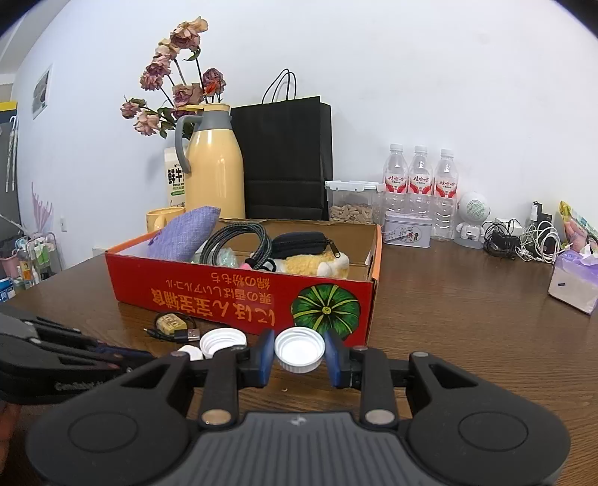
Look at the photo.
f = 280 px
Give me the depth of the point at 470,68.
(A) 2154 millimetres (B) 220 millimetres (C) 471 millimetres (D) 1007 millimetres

C

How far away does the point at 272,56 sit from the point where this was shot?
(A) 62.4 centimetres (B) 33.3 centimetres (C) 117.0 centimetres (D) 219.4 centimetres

A

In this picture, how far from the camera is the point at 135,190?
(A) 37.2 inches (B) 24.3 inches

A

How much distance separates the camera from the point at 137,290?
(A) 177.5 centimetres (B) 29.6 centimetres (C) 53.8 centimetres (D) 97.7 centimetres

B

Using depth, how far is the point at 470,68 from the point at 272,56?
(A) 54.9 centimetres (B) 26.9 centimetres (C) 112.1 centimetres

A

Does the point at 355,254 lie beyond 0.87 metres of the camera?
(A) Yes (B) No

B

